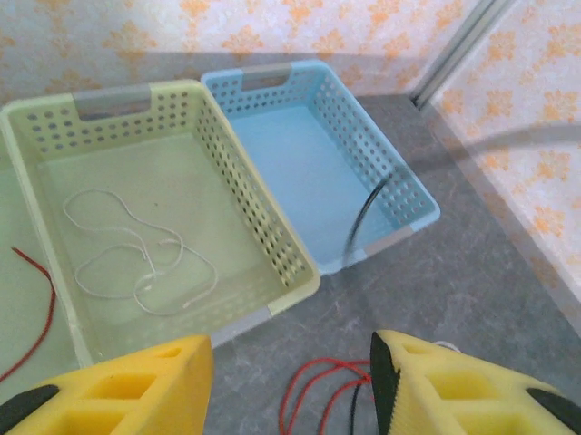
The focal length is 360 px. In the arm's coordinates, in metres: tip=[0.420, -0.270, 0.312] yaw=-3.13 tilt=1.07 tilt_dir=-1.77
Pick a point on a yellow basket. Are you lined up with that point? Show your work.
Yellow basket: pixel (156, 144)
Spot straight below the gripper: (181, 420)
Offset right in the image ≈ -0.082 m
Offset up in the image ≈ 0.314 m
Image right, in the arm's axes = (cos(yaw), sin(yaw)) = (cos(-3.13), sin(-3.13)) = (-1.000, -0.012)
Image up, in the arm's axes = (-sin(yaw), cos(yaw)) = (0.012, -1.000)
Move = offset right × image right + offset up × image up = -0.082 × (-1.000, -0.012) + 0.314 × (0.012, -1.000) = (0.086, -0.313) m
Target = tip + move = (0.420, -0.270) + (0.086, -0.313) = (0.506, -0.583) m
Length of the move = √(0.086² + (-0.313)²) = 0.325 m
Lined up (within 0.02 m)? 0.325 ≥ 0.02, so no
